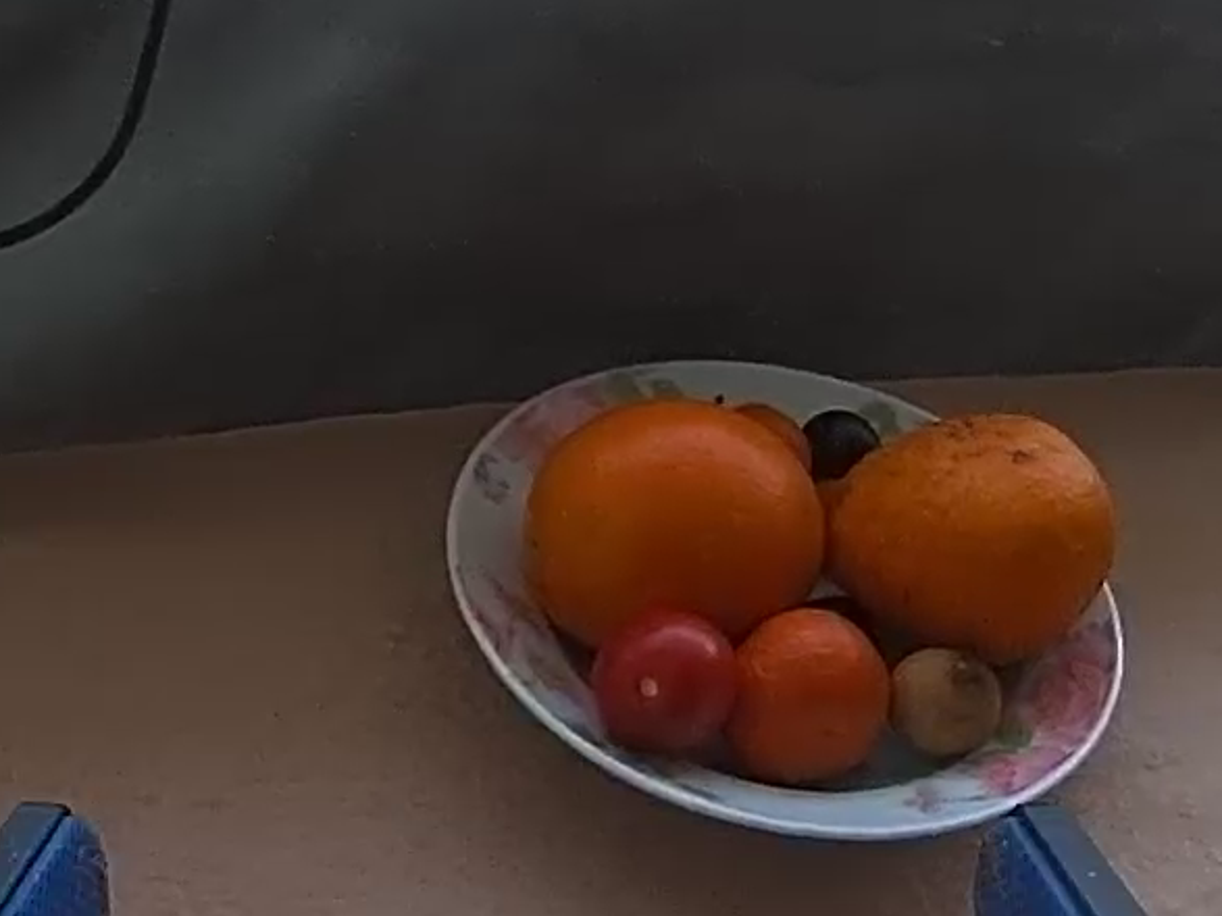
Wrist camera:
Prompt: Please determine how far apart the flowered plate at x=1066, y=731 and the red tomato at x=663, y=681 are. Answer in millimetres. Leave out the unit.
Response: 104

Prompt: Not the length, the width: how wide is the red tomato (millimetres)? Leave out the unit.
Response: 31

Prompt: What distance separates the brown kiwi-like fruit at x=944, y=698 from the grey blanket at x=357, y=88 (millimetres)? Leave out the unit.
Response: 200

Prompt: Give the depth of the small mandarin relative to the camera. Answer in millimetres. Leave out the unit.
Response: 277

